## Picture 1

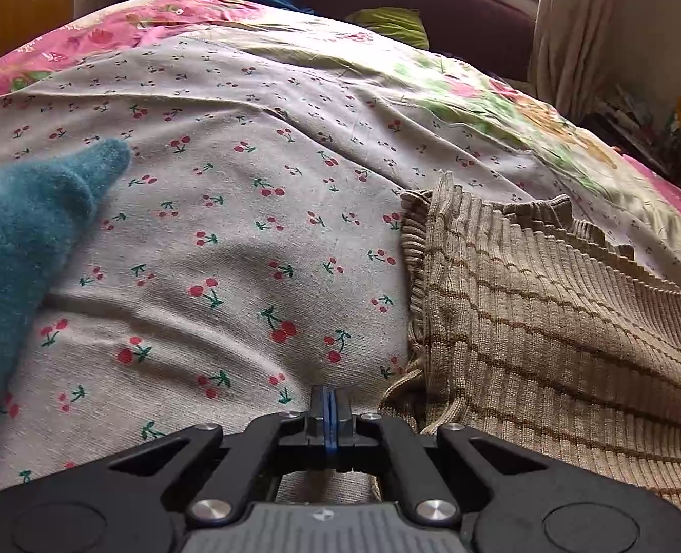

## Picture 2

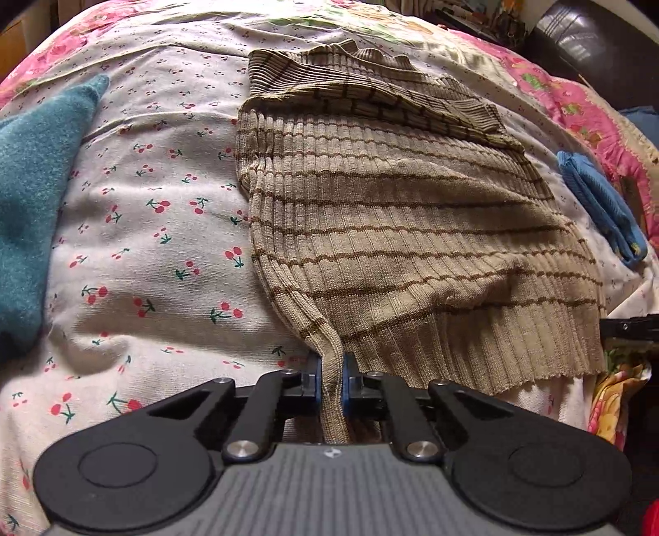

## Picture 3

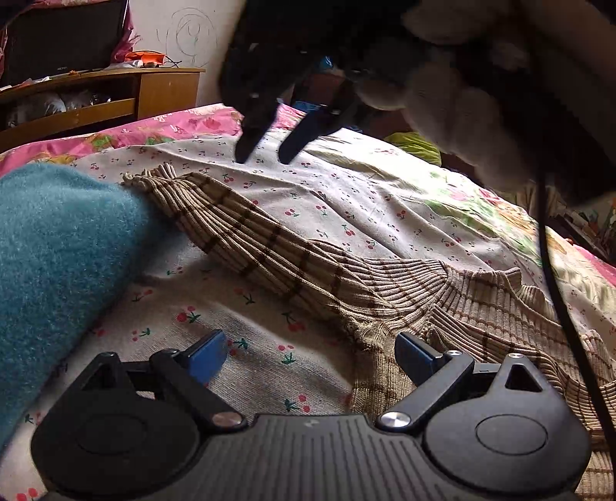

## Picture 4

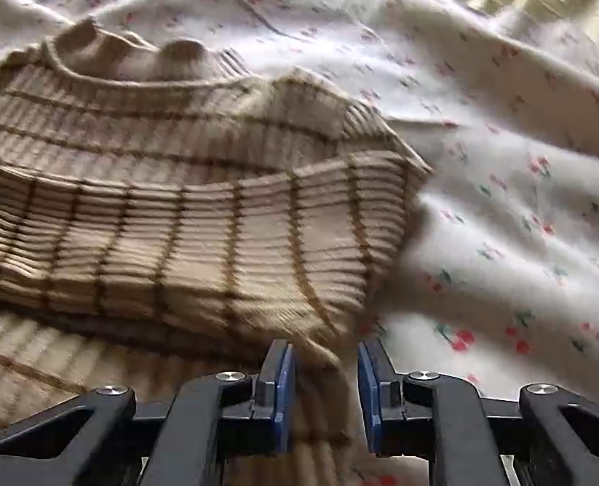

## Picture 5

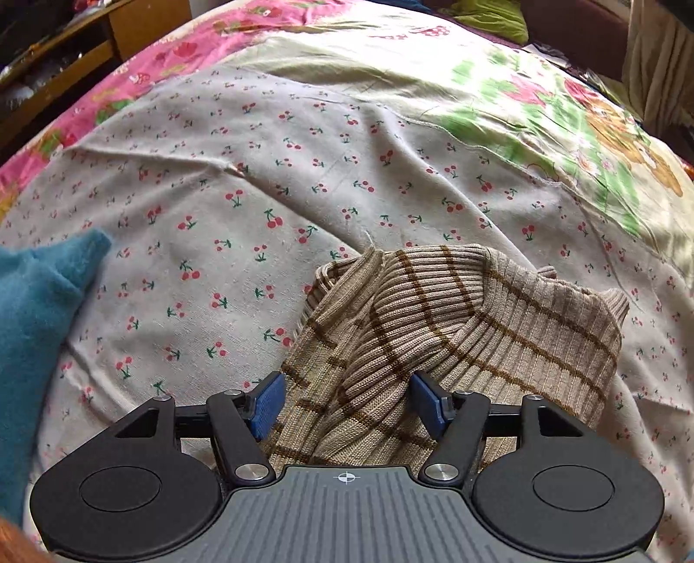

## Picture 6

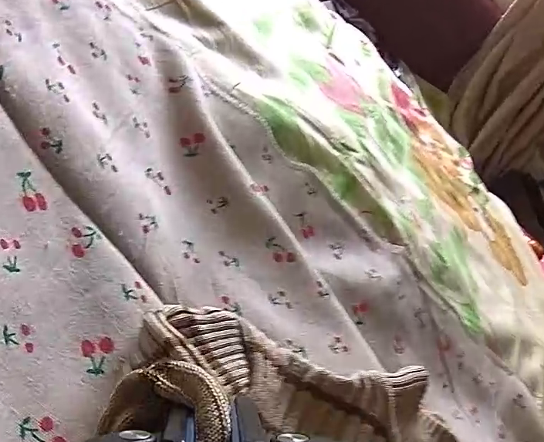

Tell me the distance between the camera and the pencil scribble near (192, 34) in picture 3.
50.9 inches

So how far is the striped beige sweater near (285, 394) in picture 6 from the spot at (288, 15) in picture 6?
24.3 inches

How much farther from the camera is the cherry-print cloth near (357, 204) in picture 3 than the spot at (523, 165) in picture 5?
2.9 inches

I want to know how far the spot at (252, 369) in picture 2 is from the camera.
5.7 inches

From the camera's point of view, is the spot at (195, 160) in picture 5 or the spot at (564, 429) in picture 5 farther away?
the spot at (195, 160) in picture 5

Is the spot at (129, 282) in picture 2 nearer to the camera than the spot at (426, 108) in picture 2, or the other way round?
the spot at (129, 282) in picture 2

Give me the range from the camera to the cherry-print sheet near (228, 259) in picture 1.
7.0 inches

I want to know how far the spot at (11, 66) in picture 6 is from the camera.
8.7 inches

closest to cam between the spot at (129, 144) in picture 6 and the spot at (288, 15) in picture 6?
the spot at (129, 144) in picture 6

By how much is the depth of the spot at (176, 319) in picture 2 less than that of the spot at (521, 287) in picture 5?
1.2 inches

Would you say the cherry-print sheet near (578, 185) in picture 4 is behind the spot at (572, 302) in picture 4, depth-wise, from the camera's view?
yep

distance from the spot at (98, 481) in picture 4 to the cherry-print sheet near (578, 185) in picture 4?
11.3 inches

